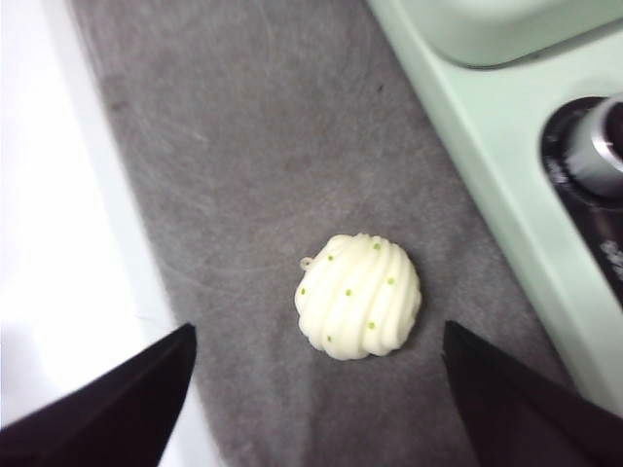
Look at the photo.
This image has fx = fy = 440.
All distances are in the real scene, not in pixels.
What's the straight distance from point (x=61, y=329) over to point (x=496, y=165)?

20.9 cm.

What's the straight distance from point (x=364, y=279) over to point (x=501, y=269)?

7.8 cm.

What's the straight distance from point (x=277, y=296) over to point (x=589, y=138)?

14.4 cm.

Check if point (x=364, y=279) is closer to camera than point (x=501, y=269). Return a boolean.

True

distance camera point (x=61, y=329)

21.2 cm.

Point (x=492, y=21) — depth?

15.6 cm.

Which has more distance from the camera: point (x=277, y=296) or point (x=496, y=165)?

Point (x=277, y=296).

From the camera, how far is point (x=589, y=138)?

15.2 cm.

